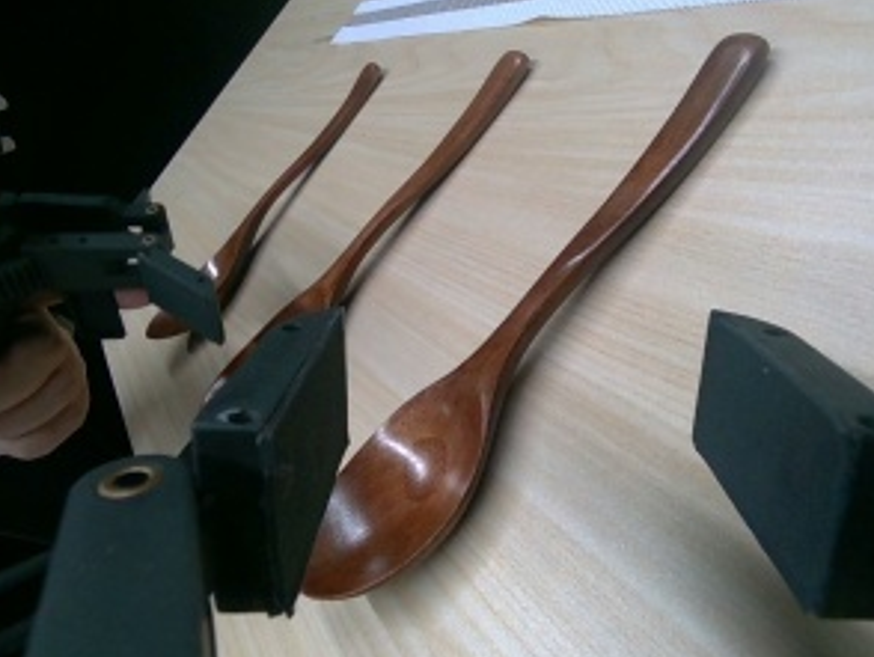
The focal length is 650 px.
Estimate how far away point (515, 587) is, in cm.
14.1
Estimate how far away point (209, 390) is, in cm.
28.3
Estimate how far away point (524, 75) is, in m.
0.249
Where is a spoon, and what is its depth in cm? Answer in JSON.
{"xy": [405, 483], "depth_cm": 16.1}
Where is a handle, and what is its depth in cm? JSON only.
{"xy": [729, 72], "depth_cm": 16.7}
